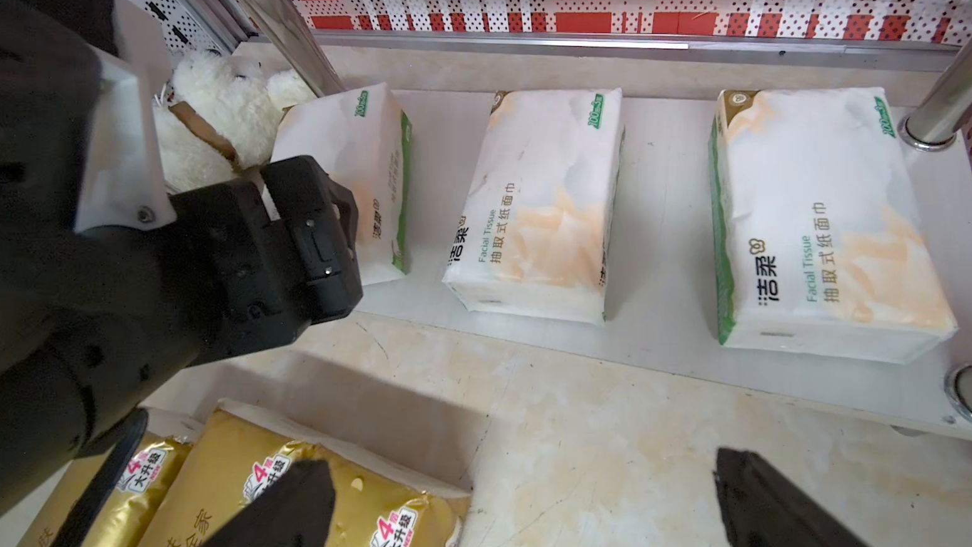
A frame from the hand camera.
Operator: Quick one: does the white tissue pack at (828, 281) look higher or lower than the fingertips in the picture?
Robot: higher
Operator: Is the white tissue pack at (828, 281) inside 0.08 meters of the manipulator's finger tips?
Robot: no
